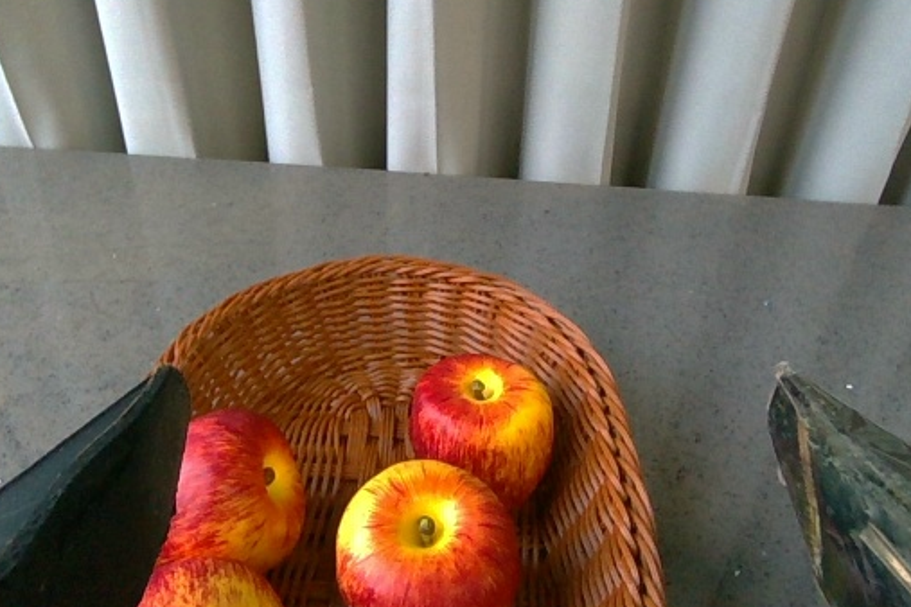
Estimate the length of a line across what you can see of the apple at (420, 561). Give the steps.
Physical span: about 7.0 cm
Edge pixels: (336, 561), (520, 561)
Span in pixels = 520 - 336 = 184 px
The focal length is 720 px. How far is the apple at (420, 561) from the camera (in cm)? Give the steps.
Depth = focal length * physical span / span in pixels = 720 * 7.0 / 184 = 27.4 cm
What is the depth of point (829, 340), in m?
0.490
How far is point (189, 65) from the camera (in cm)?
66.8
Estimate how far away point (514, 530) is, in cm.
28.4
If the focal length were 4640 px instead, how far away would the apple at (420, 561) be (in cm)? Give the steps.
Depth = focal length * physical span / span in pixels = 4640 * 7.0 / 184 = 176.5 cm
